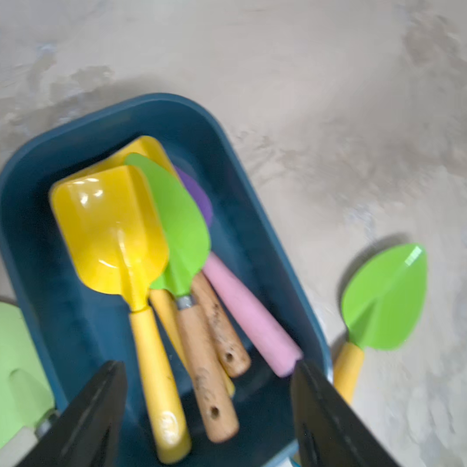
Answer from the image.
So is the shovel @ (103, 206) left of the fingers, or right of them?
left
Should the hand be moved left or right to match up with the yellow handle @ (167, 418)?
left
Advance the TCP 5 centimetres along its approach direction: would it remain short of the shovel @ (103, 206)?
yes
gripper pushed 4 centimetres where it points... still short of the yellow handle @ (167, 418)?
yes
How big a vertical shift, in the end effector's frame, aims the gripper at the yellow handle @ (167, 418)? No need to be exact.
down 13 centimetres
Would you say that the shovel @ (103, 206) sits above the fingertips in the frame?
yes
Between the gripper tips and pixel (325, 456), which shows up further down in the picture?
pixel (325, 456)
